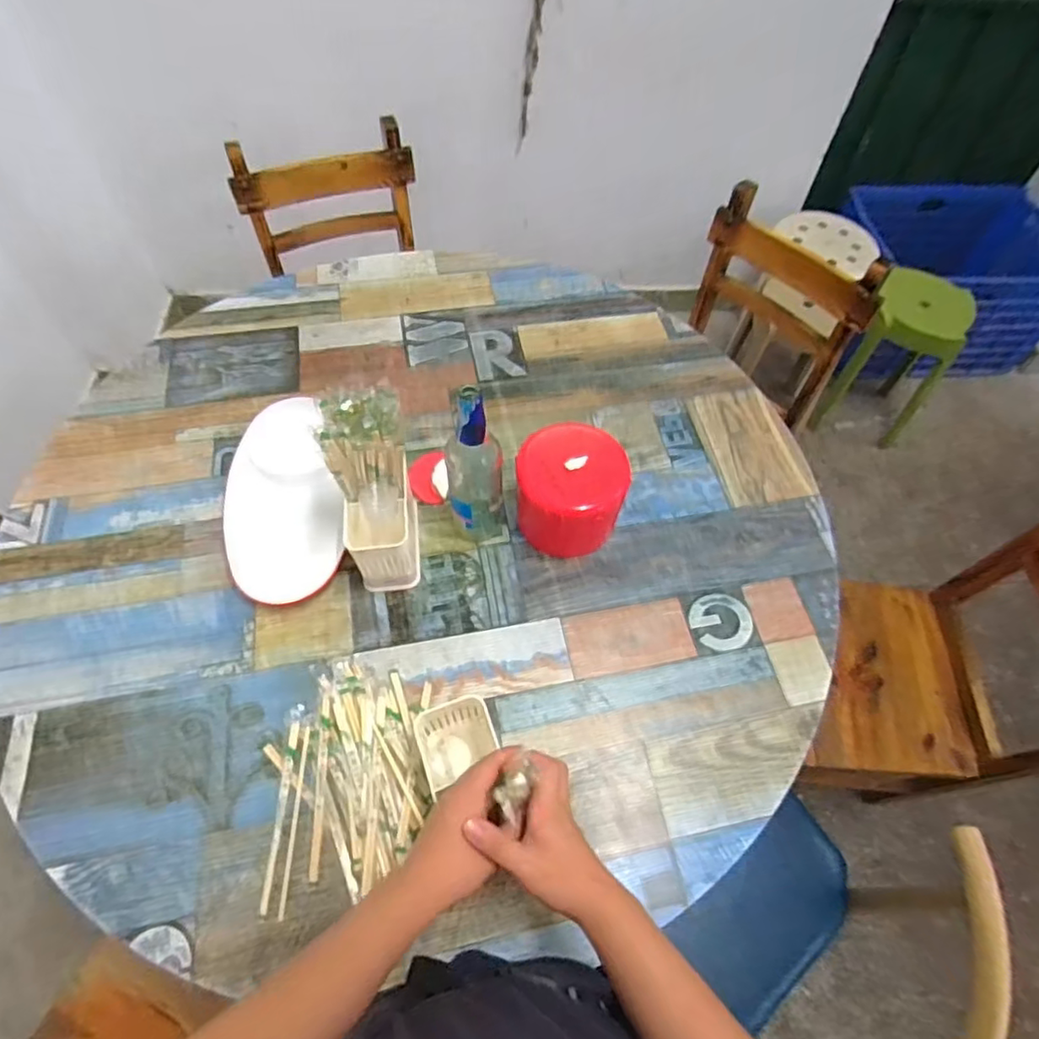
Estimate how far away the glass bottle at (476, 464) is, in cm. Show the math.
Opposite edges: (466, 386), (480, 542)
Actual size ~ 20.0 cm
Apparent size = sqrt((480 - 466)**2 + (542 - 386)**2) = 157 px
Focal length ~ 600 px
Distance from the camera = focal length * actual size / apparent size = 600 * 20.0 / 157 = 76.4 cm
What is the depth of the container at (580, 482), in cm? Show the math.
Opposite edges: (570, 421), (570, 559)
Actual size ~ 19.2 cm
Apparent size = 559 - 421 = 138 px
Distance from the camera = focal length * actual size / apparent size = 600 * 19.2 / 138 = 83.5 cm
